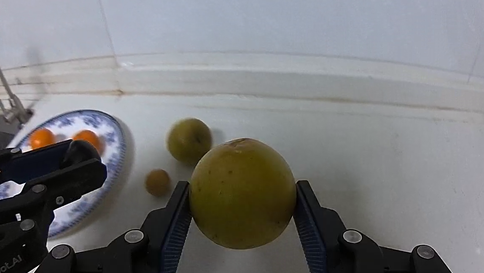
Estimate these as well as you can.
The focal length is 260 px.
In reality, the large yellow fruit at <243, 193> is 4.4 cm wide.
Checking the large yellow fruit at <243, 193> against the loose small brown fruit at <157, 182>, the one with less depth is the large yellow fruit.
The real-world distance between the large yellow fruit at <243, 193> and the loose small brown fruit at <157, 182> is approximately 16.9 cm.
